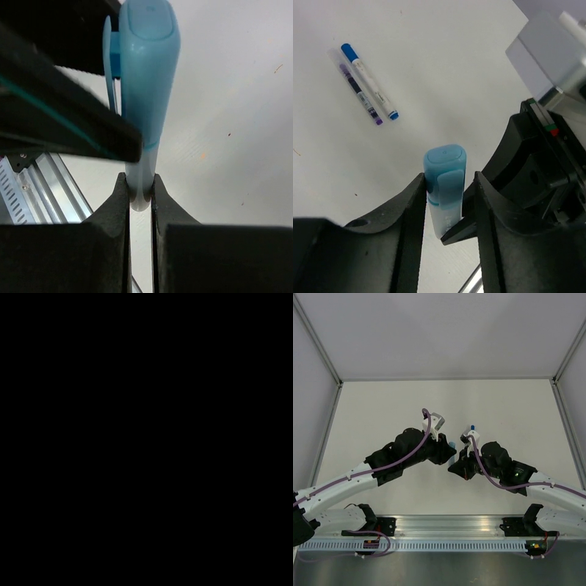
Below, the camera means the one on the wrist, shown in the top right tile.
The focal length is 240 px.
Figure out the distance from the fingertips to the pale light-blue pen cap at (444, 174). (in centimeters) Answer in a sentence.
Right now, the pale light-blue pen cap at (444, 174) is 2.3 centimeters from the gripper tips.
